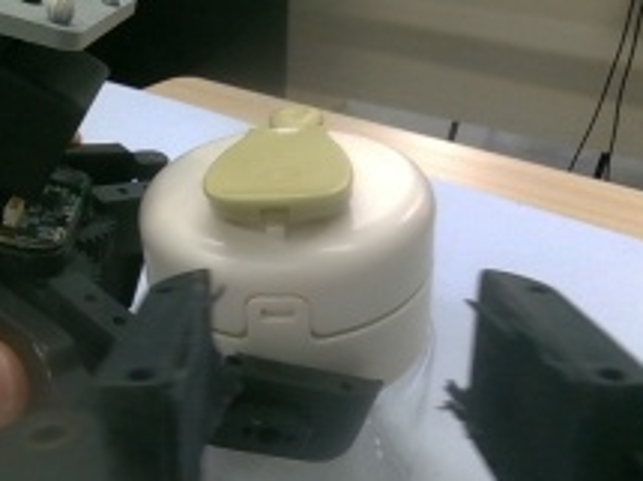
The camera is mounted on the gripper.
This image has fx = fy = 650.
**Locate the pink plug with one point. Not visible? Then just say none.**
none

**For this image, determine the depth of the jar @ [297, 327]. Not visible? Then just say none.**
14.8 centimeters

